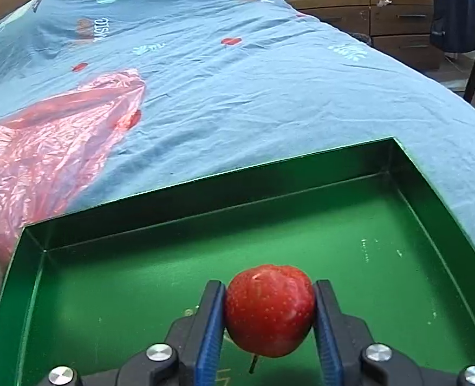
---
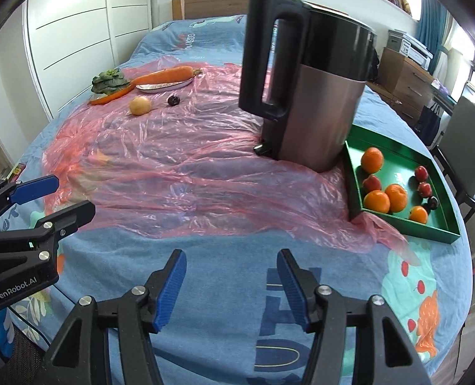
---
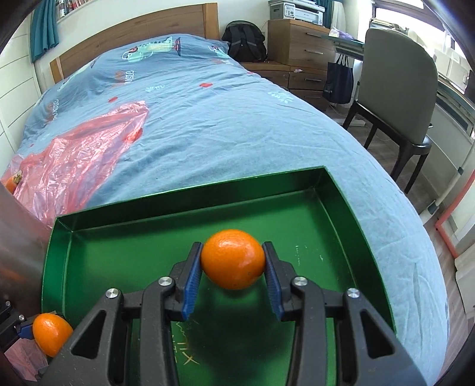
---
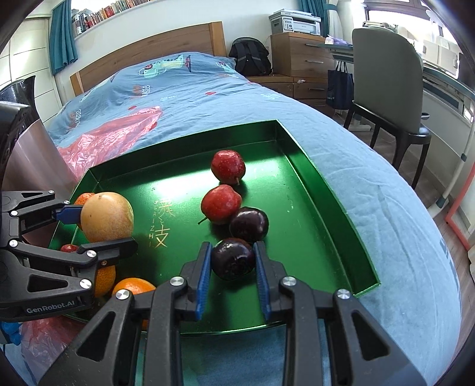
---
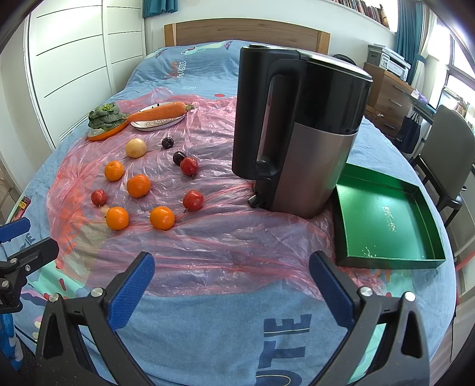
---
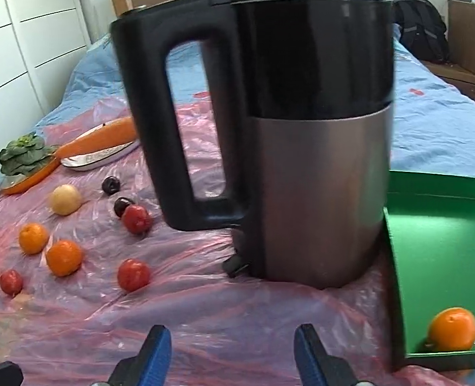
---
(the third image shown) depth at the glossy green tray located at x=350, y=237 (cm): 12.8
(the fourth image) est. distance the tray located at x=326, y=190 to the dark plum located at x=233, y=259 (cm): 9.1
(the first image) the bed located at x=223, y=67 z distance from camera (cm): 47.4
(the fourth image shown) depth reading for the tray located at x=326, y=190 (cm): 13.2
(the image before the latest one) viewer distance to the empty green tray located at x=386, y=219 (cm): 26.7
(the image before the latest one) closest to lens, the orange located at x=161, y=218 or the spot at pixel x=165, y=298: spot at pixel x=165, y=298
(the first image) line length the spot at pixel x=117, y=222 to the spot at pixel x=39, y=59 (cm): 93.5
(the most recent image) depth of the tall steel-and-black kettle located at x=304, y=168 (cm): 18.9
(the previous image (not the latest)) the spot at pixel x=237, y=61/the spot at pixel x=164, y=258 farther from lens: spot at pixel x=237, y=61
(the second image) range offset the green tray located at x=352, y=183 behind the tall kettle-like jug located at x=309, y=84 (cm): 5.1
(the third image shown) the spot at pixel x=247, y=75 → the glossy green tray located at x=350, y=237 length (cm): 68.2
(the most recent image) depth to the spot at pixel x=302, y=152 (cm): 18.3
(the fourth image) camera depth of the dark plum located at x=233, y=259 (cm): 10.6
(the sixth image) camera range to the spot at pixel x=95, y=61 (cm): 119.5
